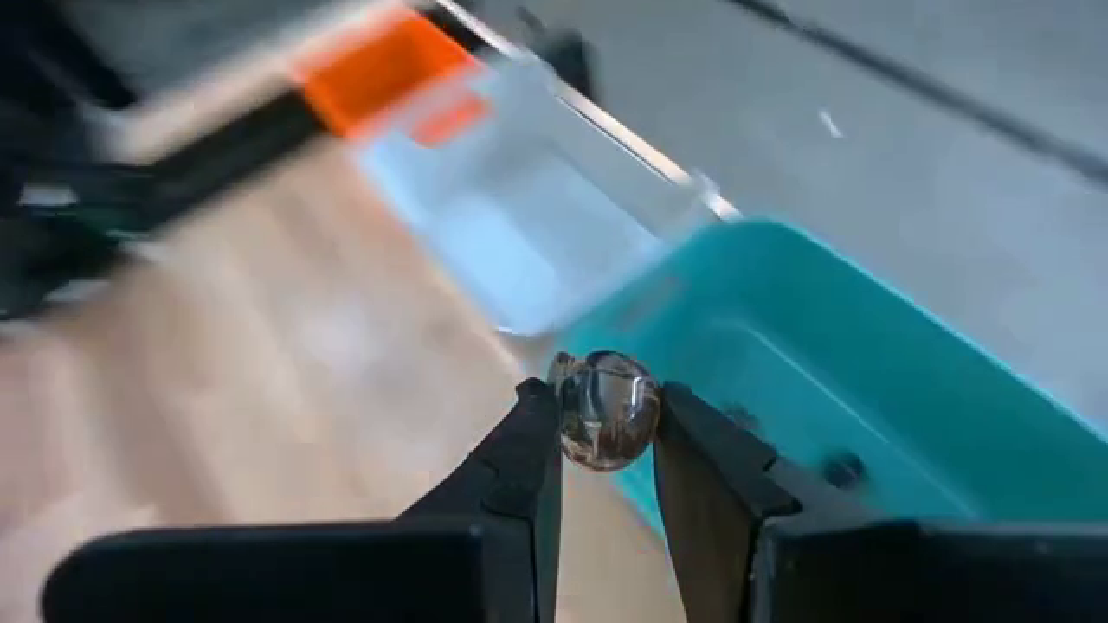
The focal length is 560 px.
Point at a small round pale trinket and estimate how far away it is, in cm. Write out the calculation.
Location: (605, 411)
Endpoints: (602, 350), (611, 471)
Size in pixels = sqrt((611 - 602)^2 + (471 - 350)^2) = 121 px
Actual size: about 2.2 cm
Distance from the camera = focal length * actual size / size in pixels = 560 * 2.2 / 121 = 10.2 cm
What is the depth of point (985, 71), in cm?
157.9
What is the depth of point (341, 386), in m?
0.354
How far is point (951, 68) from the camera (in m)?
1.606
